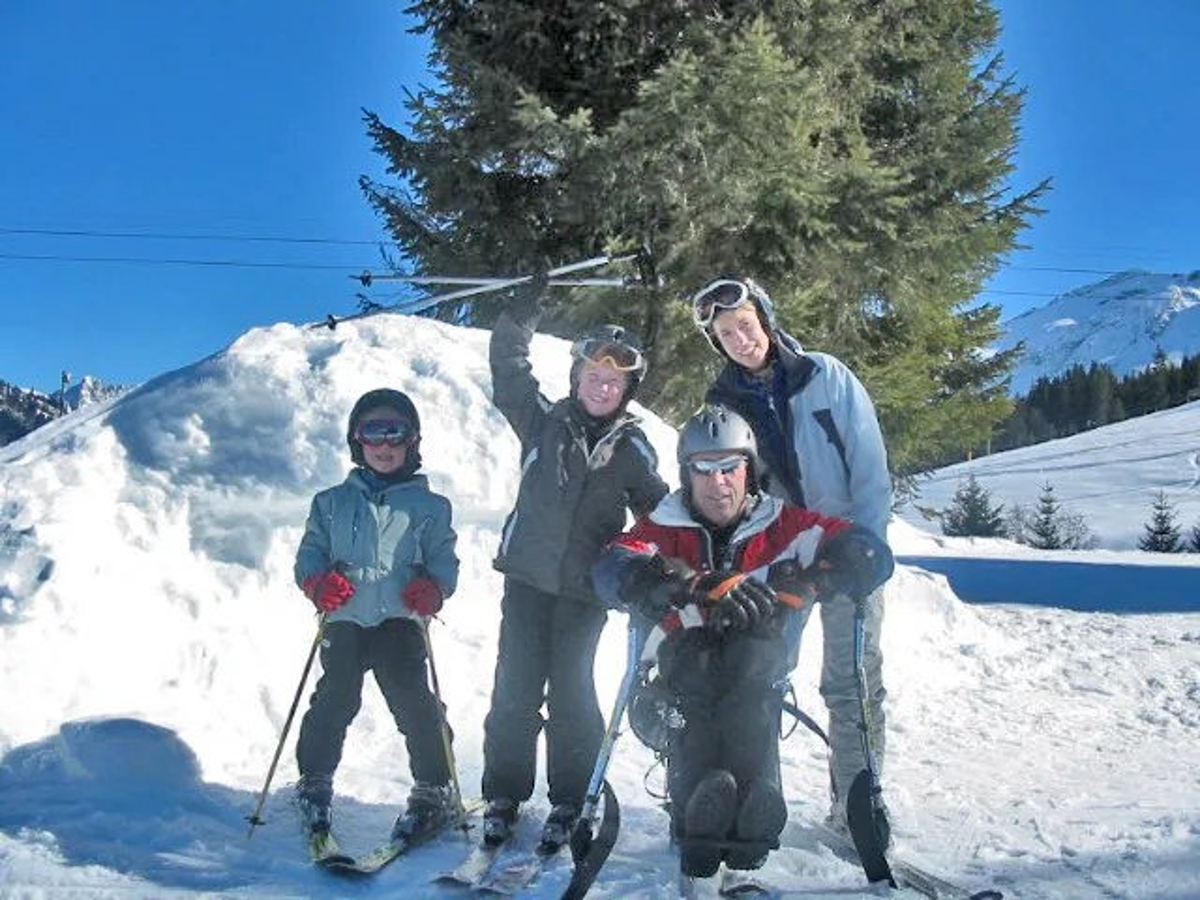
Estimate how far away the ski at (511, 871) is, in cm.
329.9
